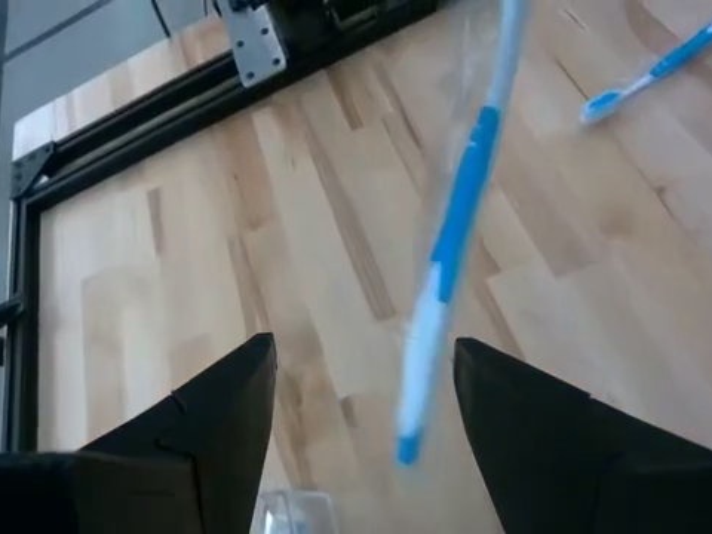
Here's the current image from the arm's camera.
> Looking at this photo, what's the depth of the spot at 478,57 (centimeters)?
45 cm
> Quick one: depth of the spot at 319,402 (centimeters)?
35 cm
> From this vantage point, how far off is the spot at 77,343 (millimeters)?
432 mm
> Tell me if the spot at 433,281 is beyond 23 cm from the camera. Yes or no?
no
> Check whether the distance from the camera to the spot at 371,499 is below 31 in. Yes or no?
yes
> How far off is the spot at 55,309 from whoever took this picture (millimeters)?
455 mm
